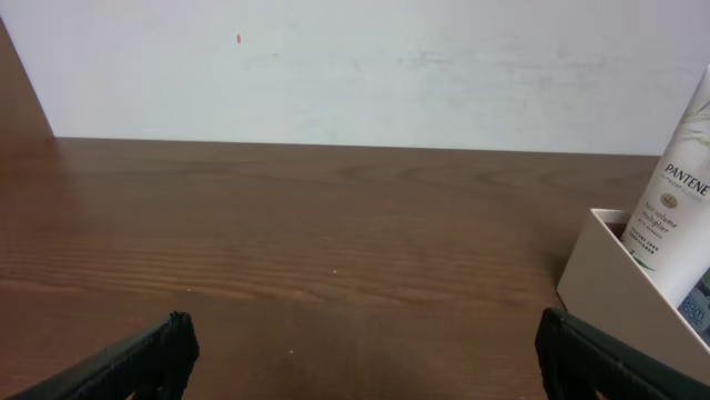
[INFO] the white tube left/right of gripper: right
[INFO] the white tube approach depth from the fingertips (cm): 12.9
